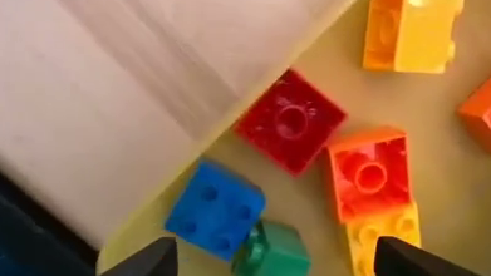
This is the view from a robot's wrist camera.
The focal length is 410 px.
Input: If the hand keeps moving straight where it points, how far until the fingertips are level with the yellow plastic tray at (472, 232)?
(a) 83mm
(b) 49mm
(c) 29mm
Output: a
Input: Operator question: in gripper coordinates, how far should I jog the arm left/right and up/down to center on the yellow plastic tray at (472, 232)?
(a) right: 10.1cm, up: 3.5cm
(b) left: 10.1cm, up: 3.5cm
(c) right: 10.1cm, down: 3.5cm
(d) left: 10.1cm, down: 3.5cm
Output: c
